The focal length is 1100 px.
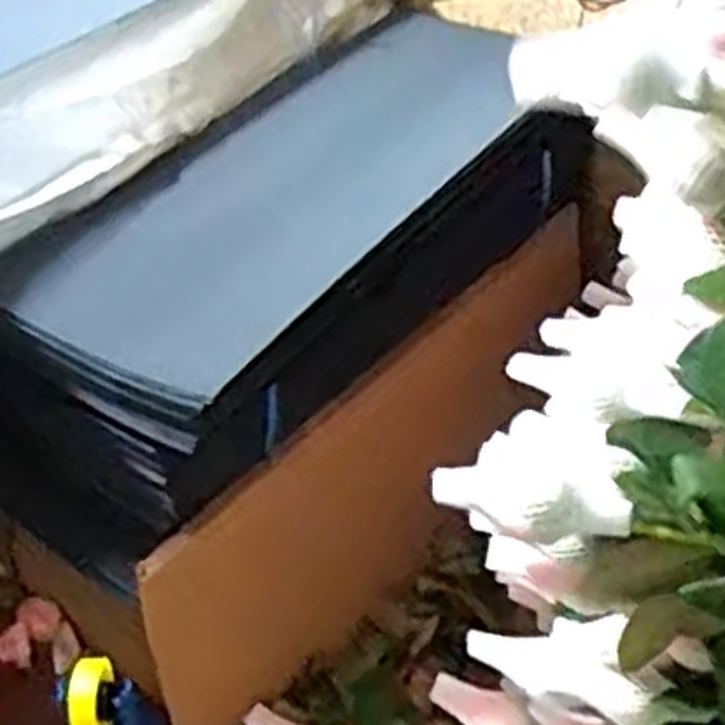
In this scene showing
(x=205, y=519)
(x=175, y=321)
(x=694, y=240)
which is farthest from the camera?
(x=205, y=519)

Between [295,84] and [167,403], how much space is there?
40.0 cm

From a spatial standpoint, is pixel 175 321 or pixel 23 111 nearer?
pixel 175 321

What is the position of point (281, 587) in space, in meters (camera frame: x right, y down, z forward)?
(-0.059, 0.160, 0.799)

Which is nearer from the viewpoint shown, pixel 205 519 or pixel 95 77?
pixel 205 519

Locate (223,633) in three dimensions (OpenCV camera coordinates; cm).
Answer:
(-9.8, 18.8, 77.7)

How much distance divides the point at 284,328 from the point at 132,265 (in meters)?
0.123

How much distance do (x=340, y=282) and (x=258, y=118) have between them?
0.246 m

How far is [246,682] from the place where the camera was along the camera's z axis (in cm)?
80.9

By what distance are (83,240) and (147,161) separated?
9.8 centimetres

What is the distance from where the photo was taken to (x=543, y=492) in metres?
0.491

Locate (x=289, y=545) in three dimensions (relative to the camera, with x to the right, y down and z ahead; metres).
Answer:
(-0.052, 0.128, 0.785)

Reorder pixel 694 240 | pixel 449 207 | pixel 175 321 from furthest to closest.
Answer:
1. pixel 449 207
2. pixel 175 321
3. pixel 694 240

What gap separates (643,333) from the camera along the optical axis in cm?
60.4

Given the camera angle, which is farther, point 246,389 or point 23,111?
point 23,111

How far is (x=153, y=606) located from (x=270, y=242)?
0.248m

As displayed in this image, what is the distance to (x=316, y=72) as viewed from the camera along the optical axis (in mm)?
942

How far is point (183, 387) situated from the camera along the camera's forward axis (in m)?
0.627

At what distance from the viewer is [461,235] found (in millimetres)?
857

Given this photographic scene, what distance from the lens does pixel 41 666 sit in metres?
0.910

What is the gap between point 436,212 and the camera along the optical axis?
786mm

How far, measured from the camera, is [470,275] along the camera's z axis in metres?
0.939

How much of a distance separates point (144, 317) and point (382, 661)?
370 mm
